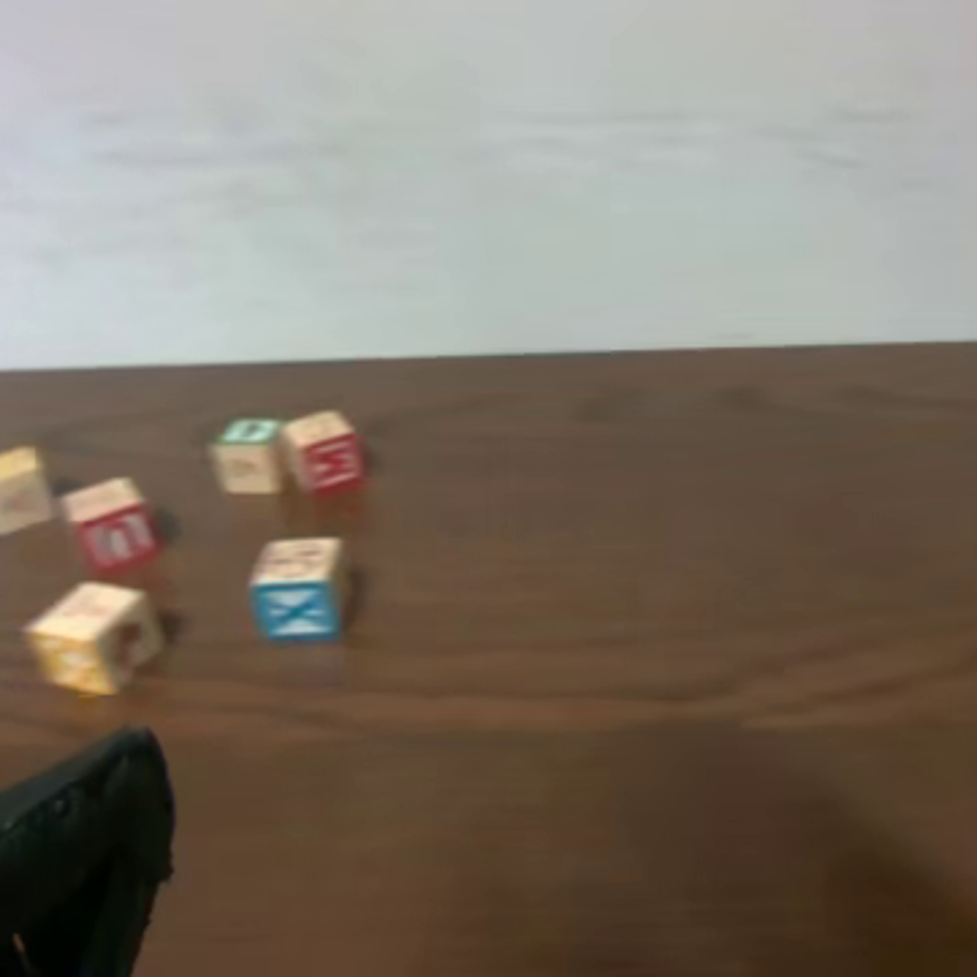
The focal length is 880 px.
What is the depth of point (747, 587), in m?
0.389
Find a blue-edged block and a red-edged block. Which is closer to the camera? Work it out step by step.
Blue-edged block: pixel (299, 598), depth ~ 35.7 cm
Red-edged block: pixel (112, 525), depth ~ 40.3 cm
Comparison: 35.7 < 40.3
Answer: blue-edged block
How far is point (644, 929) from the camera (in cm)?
25.6
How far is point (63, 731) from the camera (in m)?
0.326
